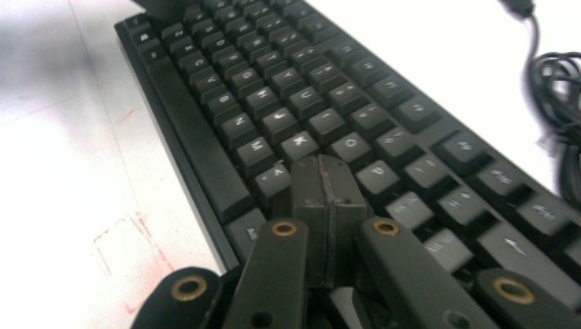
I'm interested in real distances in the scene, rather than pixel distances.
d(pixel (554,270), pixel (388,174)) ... 6.4 cm
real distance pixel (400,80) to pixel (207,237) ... 12.7 cm
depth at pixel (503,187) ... 12.0 cm
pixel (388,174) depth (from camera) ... 12.8 cm
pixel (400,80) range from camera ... 15.8 cm
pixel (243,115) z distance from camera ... 15.4 cm
